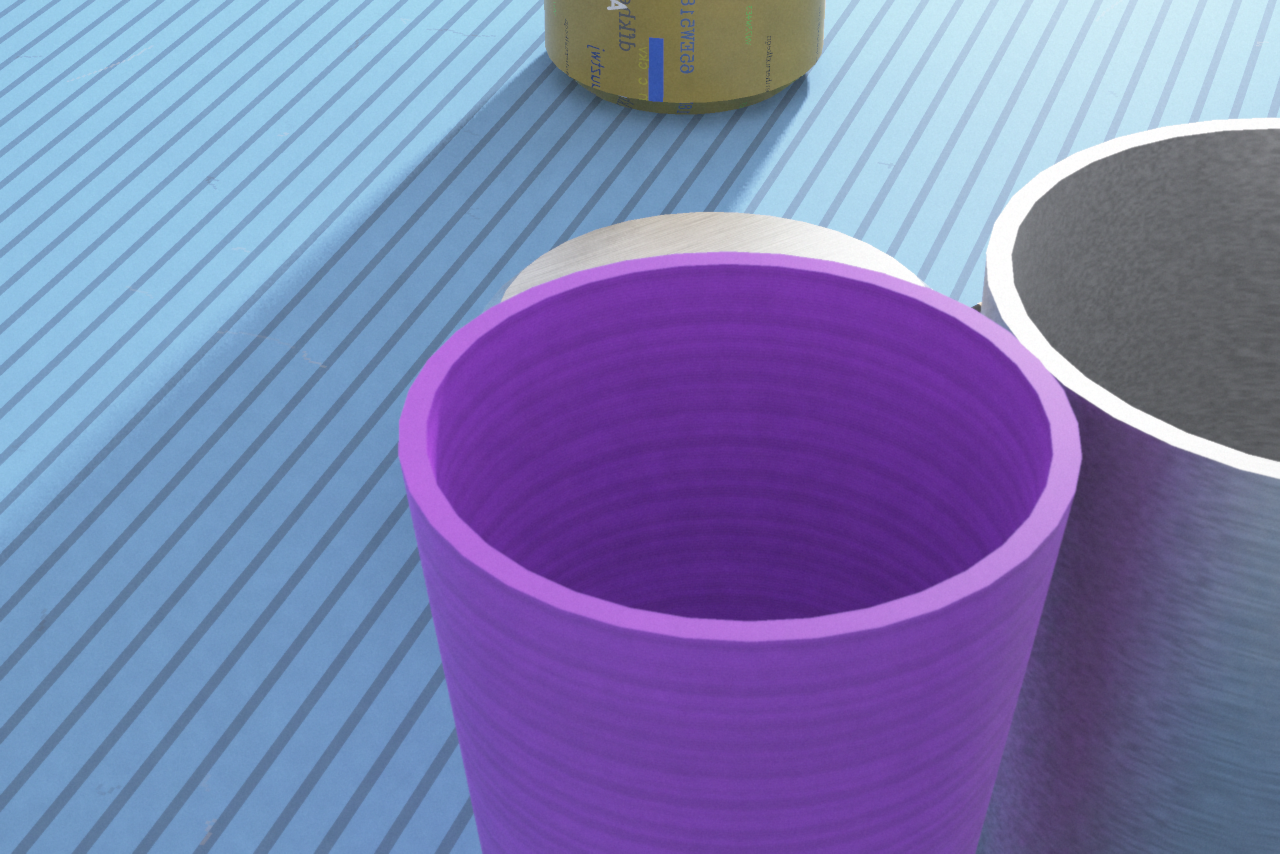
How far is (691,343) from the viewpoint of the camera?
0.282 metres

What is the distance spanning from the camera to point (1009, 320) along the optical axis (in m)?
0.275

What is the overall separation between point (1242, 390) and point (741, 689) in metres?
0.145

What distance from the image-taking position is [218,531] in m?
0.401

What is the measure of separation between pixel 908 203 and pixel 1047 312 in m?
0.185

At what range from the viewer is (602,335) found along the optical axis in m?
0.278

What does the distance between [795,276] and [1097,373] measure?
73 millimetres

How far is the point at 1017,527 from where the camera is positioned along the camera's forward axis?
260 mm

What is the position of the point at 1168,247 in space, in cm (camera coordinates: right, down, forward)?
(7.5, -2.5, 32.5)

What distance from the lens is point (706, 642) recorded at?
0.220 meters

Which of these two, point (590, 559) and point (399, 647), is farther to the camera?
point (399, 647)

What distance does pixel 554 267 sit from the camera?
16.04 inches

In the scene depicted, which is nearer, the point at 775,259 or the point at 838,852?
the point at 838,852

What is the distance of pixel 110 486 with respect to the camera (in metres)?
0.412

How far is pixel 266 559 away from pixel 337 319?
0.257 feet

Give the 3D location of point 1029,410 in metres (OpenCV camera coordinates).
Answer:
(0.044, -0.002, 0.257)

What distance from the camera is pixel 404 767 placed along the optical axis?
0.352 meters

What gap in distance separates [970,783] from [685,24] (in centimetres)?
29.5

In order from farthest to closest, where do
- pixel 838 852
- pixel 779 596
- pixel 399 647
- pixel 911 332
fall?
pixel 399 647 > pixel 779 596 > pixel 911 332 > pixel 838 852

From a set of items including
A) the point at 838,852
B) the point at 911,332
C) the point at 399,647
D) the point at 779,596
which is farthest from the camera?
the point at 399,647

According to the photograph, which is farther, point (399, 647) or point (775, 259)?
point (399, 647)

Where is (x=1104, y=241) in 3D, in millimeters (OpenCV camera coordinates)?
(65, -26, 318)
